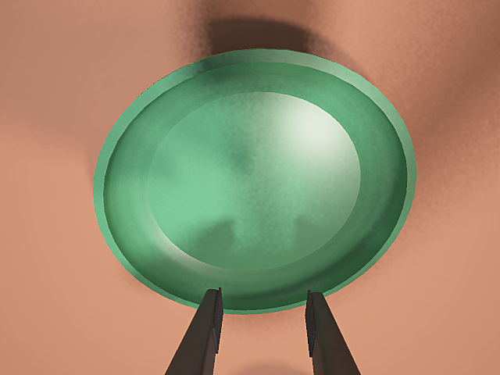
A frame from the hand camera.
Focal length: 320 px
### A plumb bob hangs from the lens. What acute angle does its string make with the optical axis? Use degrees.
33 degrees

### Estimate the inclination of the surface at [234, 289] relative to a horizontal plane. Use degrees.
40 degrees

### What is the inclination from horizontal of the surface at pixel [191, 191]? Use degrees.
0 degrees

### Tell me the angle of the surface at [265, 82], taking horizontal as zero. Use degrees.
26 degrees

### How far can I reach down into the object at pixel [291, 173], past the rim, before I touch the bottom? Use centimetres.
1.9 centimeters

